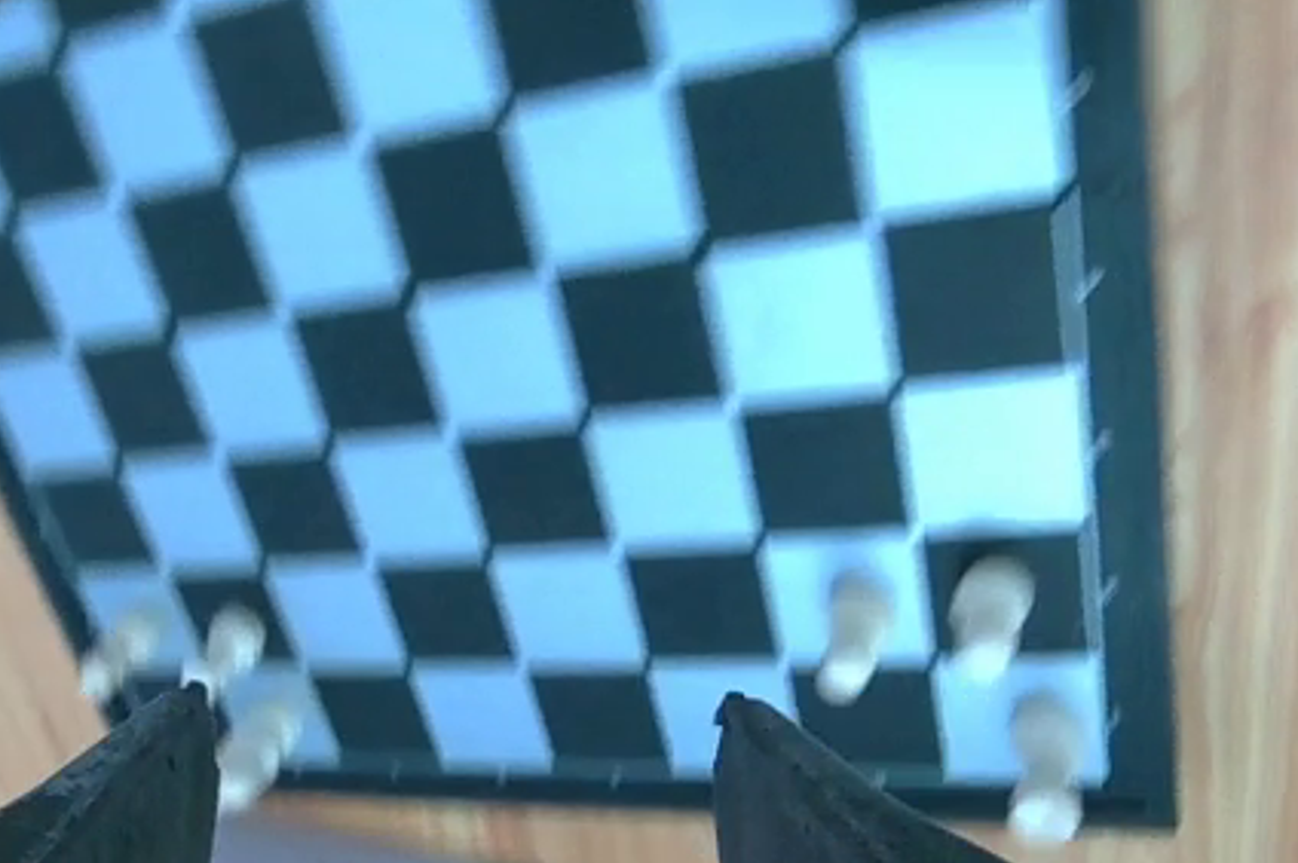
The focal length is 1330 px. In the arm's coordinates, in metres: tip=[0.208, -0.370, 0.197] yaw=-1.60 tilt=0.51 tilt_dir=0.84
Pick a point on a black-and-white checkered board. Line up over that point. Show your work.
Black-and-white checkered board: at (521, 240)
Going straight down, the gripper lands at: (772, 260)
Gap right in the image ≈ -0.056 m
Gap up in the image ≈ -0.004 m
Image right, in the arm's axes = (cos(yaw), sin(yaw)) = (cos(-1.60), sin(-1.60)) = (-0.029, -1.000)
Image up, in the arm's axes = (-sin(yaw), cos(yaw)) = (1.000, -0.029)
Move = gap right * image right + gap up * image up = -0.056 * (-0.029, -1.000) + (-0.004) * (1.000, -0.029) = (-0.002, 0.056) m
New position = tip + move = (0.208, -0.370) + (-0.002, 0.056) = (0.206, -0.314) m
Distance to move = sqrt((-0.002)^2 + 0.056^2) = 0.056 m
Already lined up (within 0.02 m)? 0.056 >= 0.02, so no
